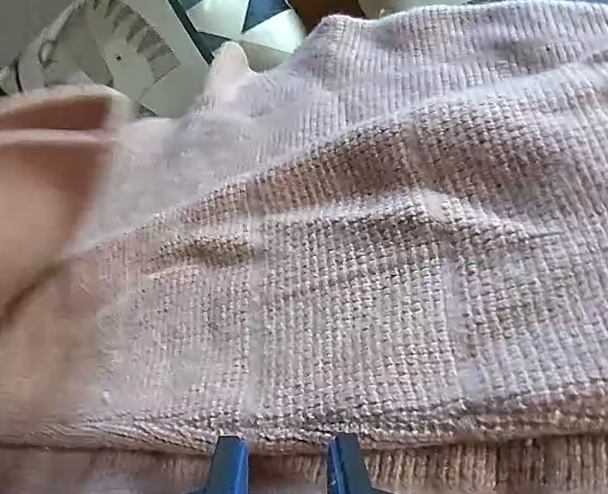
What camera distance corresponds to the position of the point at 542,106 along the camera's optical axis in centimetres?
15.6

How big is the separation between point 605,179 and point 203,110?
0.742 ft

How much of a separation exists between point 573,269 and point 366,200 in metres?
0.076

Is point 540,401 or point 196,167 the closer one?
point 540,401

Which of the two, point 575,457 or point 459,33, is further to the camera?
point 459,33

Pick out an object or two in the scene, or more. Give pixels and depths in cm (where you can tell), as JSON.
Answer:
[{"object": "sleeve", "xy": [16, 173]}, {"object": "tiger pillow", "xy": [154, 19], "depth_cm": 65.5}, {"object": "pink knit sweater", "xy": [506, 277], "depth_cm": 13.0}]

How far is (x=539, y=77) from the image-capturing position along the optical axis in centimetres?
16.7

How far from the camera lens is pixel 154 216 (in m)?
0.240

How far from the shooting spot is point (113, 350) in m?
0.204

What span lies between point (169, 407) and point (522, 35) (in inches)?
7.55

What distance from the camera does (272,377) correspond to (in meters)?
0.152

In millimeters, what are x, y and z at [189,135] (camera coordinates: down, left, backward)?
(-63, 63, -286)

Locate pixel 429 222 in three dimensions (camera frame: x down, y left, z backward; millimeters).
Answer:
(-8, -37, -154)

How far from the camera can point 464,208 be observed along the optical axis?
150 millimetres

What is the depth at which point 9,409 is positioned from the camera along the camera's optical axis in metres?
0.224

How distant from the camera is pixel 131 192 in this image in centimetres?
27.8

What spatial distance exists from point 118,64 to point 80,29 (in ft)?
0.305

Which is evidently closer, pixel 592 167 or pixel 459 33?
pixel 592 167
